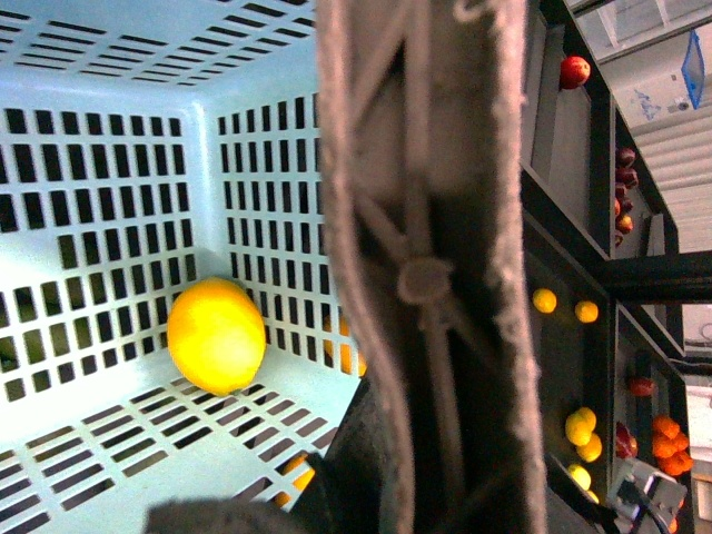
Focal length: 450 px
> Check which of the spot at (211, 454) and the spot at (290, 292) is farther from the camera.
In this photo, of the spot at (211, 454) and the spot at (290, 292), the more distant one is the spot at (290, 292).
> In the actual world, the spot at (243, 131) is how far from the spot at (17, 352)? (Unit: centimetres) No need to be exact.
As the crow flies, the spot at (243, 131) to the spot at (17, 352) is 19cm.
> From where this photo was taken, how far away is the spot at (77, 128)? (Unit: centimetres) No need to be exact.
From where the picture was taken, the spot at (77, 128) is about 26cm away.
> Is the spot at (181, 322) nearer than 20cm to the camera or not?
No
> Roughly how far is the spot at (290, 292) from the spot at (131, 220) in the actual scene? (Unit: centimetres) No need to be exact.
The actual distance between the spot at (290, 292) and the spot at (131, 220) is close to 11cm.
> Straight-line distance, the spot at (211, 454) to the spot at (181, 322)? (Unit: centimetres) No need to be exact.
The distance from the spot at (211, 454) to the spot at (181, 322) is 9cm.
